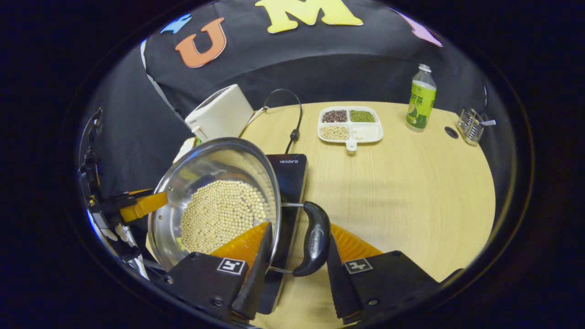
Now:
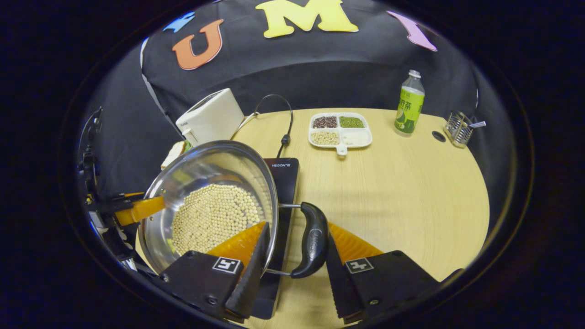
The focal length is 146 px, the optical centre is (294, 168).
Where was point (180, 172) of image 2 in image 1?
[186, 171]
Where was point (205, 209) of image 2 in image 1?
[212, 205]
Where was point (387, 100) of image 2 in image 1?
[398, 93]
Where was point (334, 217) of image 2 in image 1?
[341, 214]
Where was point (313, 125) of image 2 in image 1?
[323, 119]
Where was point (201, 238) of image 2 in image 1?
[209, 234]
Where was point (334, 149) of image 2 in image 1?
[344, 144]
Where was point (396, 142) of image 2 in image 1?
[408, 137]
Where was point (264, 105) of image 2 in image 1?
[273, 100]
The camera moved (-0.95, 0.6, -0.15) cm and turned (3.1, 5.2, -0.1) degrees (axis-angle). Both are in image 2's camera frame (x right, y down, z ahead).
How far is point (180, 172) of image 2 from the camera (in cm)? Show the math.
In image 1: (186, 171)
Lens distortion: too large to triangulate
Depth ≈ 21.0 cm
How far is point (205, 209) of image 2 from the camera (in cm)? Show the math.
In image 1: (212, 205)
Lens distortion: too large to triangulate
Depth ≈ 20.1 cm
